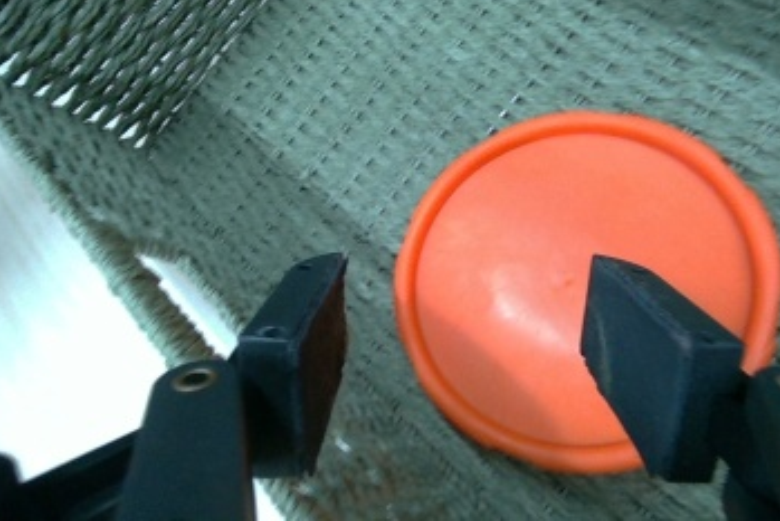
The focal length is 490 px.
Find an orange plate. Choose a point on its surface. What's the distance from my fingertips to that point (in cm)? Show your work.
Where the fingertips would meet: at (455, 281), depth ≈ 11.2 cm
Orange plate: at (584, 184), depth ≈ 20.6 cm
Forward = object depth - fingertip depth = 20.6 - 11.2 = 9.4 cm
Right of the fingertips ≈ 6.2 cm
Down from the fingertips ≈ -3.5 cm
Straight-line distance = √(forward² + right² + down²) = √(9.4² + 6.2² + (-3.5)²) = 11.8 cm
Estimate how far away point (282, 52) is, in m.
0.308
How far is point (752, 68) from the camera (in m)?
0.213
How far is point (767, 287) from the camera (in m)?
0.174
